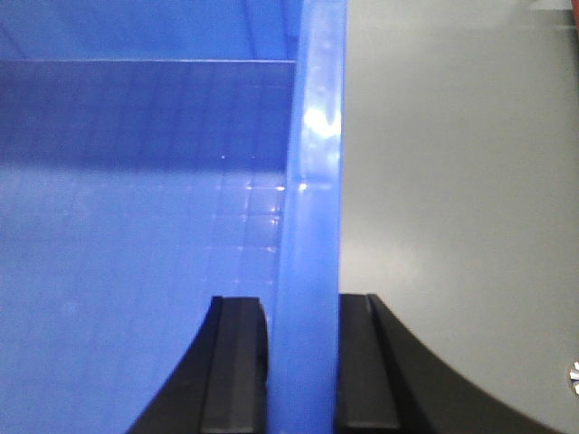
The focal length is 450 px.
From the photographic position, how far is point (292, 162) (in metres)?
0.160

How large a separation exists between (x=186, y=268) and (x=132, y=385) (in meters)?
0.070

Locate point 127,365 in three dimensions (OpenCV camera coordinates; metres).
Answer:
(-0.091, 0.094, 0.256)

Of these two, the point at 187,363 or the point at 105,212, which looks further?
the point at 105,212

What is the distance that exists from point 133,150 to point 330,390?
261mm

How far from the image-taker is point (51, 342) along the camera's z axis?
0.866 feet

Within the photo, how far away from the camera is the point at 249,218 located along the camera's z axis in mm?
291

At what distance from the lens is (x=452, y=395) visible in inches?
2.88

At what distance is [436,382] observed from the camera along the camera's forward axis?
0.252 feet

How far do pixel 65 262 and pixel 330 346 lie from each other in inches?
9.46

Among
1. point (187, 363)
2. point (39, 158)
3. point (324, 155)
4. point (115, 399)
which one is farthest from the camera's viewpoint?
point (39, 158)

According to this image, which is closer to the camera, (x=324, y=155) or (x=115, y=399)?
(x=324, y=155)

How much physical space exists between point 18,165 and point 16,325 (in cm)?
11.4

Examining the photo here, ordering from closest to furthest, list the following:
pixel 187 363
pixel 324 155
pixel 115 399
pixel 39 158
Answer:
1. pixel 187 363
2. pixel 324 155
3. pixel 115 399
4. pixel 39 158

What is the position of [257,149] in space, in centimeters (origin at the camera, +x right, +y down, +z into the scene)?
(-2.1, -3.6, 31.4)

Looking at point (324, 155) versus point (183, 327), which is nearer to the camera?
point (324, 155)

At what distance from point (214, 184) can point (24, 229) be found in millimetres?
127

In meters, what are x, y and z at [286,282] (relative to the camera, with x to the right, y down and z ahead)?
(0.000, 0.023, 0.123)

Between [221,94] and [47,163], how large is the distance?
0.130 metres

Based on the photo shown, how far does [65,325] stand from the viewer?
268 millimetres

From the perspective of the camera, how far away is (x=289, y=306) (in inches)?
4.46

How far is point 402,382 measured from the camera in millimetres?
79

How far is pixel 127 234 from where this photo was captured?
288mm
